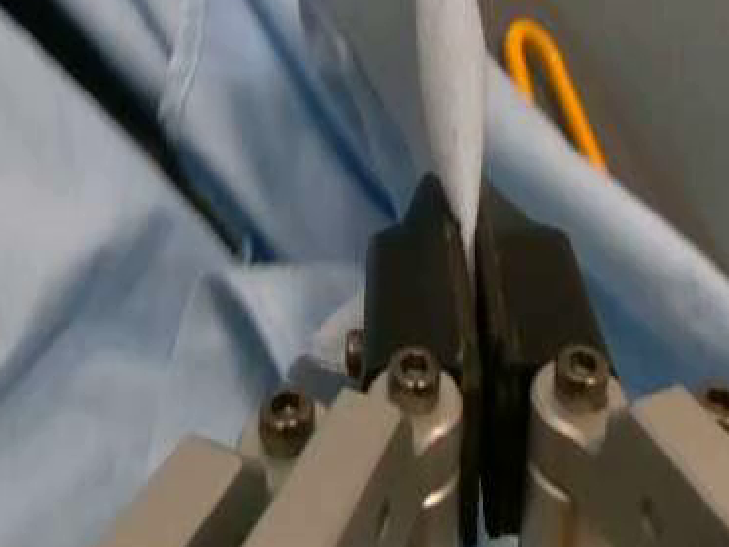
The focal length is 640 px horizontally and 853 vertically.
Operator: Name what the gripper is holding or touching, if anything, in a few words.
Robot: a fold of light blue fabric
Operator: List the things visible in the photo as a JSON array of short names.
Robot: ["light blue fabric", "orange-yellow loop", "black gripper fingers", "metal screws", "grey background"]
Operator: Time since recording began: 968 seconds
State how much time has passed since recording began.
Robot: 968 seconds
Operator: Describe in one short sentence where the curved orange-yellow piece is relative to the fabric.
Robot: The curved orange-yellow piece is next to the upper right edge of the light blue fabric.
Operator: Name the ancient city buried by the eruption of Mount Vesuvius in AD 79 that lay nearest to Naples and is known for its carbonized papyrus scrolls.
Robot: Herculaneum
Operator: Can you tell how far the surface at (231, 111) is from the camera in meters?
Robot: 0.198
